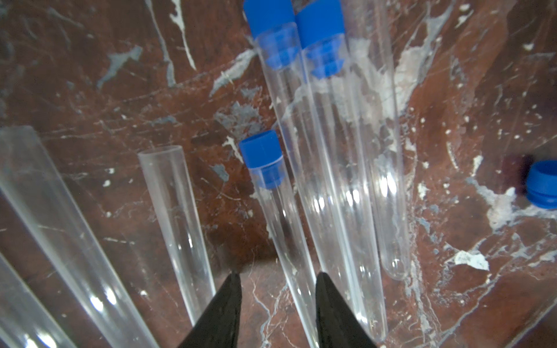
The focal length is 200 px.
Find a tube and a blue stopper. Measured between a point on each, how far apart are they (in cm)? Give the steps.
Tube: at (163, 161), depth ≈ 8.4 cm
Blue stopper: at (260, 148), depth ≈ 7.3 cm
Difference in the image plane ≈ 4.3 cm
Depth difference = 8.4 − 7.3 = 1.1 cm
Straight-line distance = √(difference in the image plane² + depth difference²) = √(4.3² + 1.1²) = 4.4 cm
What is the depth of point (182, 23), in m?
0.071
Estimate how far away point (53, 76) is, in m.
0.072
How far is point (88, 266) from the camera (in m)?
0.095
